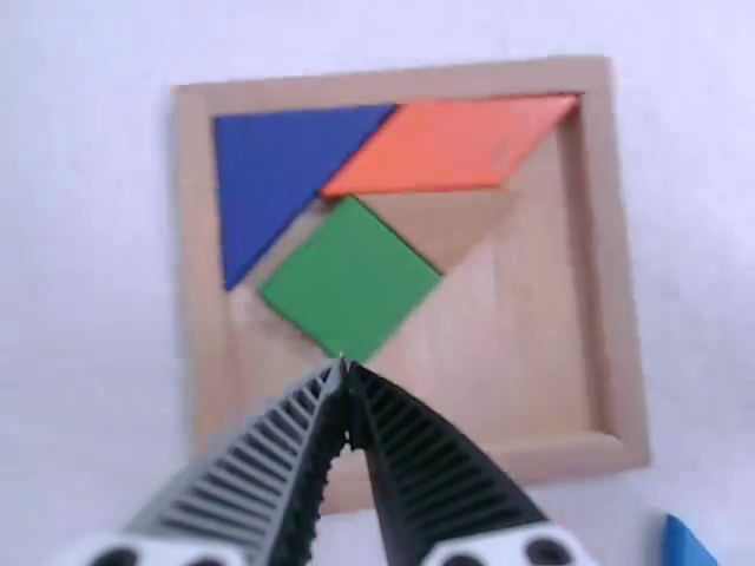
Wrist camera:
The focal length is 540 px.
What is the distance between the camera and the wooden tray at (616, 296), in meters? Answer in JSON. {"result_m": 0.140}
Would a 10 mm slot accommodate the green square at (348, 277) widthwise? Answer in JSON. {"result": false}
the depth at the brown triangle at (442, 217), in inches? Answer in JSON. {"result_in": 5.5}
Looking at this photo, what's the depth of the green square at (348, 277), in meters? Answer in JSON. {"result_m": 0.138}
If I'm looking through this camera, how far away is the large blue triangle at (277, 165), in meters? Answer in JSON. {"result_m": 0.137}
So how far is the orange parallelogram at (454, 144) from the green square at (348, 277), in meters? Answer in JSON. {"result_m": 0.044}
